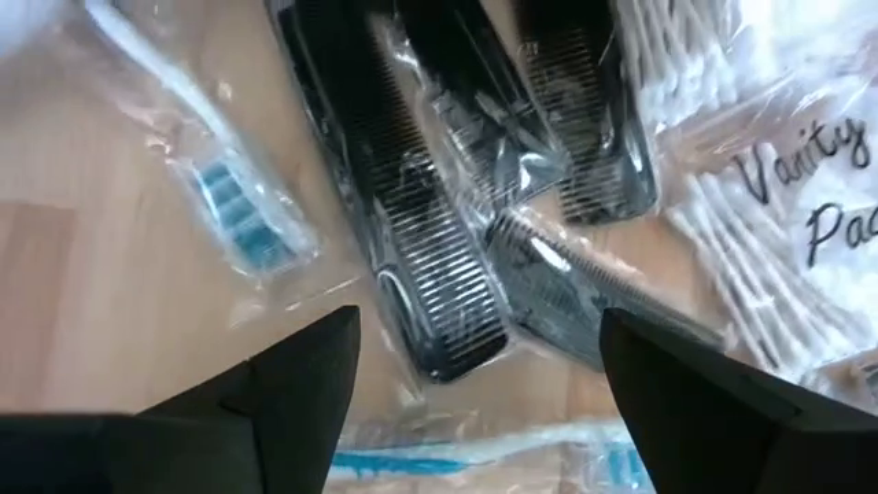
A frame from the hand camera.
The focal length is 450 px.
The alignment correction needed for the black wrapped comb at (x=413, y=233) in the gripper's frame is 0.018 m to the left and 0.015 m up.
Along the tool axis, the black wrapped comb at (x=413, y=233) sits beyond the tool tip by 0.026 m.
